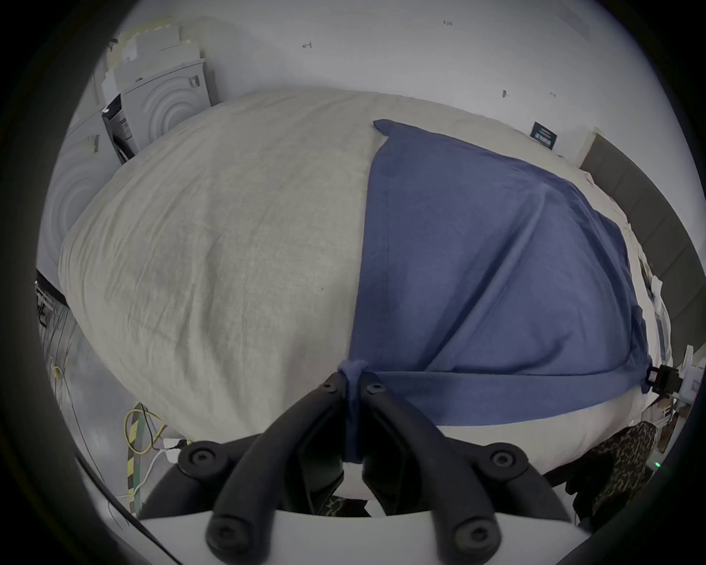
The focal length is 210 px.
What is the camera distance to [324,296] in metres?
0.14

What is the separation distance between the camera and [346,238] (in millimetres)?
165

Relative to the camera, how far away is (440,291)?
0.14 m

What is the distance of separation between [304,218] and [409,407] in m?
0.16

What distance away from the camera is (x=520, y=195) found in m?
0.23

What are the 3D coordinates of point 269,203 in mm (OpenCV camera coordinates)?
(-83, -79, 186)

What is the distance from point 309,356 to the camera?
0.383 ft

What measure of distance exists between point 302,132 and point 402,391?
37.9 cm

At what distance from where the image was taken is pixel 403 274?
147 mm

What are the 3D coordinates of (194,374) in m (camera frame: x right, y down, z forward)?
(-0.105, 0.060, 0.103)

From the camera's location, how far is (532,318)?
0.13 metres

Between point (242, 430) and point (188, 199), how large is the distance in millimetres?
263

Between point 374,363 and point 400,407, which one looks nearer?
point 400,407

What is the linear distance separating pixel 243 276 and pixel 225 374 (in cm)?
7.2

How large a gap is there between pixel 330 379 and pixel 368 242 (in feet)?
0.35

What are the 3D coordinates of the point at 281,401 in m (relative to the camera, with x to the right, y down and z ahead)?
(-0.041, 0.067, 0.102)

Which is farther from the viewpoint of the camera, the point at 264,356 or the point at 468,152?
the point at 468,152

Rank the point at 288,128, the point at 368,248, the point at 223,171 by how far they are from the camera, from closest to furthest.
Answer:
1. the point at 368,248
2. the point at 223,171
3. the point at 288,128

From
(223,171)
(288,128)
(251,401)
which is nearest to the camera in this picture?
(251,401)

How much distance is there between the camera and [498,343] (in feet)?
0.41

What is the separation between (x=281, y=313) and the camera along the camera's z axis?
0.426ft

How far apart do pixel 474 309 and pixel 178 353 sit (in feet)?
0.70

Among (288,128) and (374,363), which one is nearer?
(374,363)
